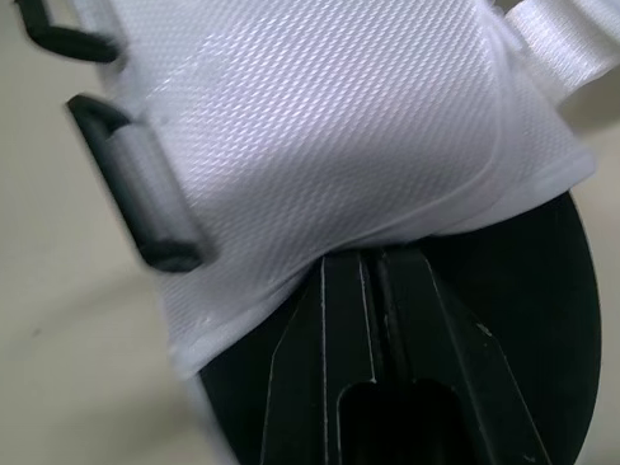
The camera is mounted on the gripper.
<question>If you measured from the camera, how much farther would the surface at [122, 442] be than the surface at [399, 379], in millimetres? No need to be exact.</question>
<answer>54 millimetres</answer>
<question>Depth of the surface at [334, 303] from the viewer, in millimetres? No need to be exact.</question>
<answer>74 millimetres</answer>
<question>Of the surface at [435, 27] and the surface at [361, 341], which is a longer way from the camera?</question>
<answer>the surface at [435, 27]</answer>
<question>Quick check: how far is the surface at [334, 303] from the surface at [361, 341], in millimetres? No need to be exact.</question>
<answer>10 millimetres</answer>
<question>Which is closest to the camera between the surface at [69, 333] and the surface at [101, 120]?</question>
<answer>the surface at [101, 120]</answer>
<question>Work out how far the surface at [101, 120] is from the surface at [69, 333]. I need it in millimetres. No need to be exact.</question>
<answer>68 millimetres</answer>
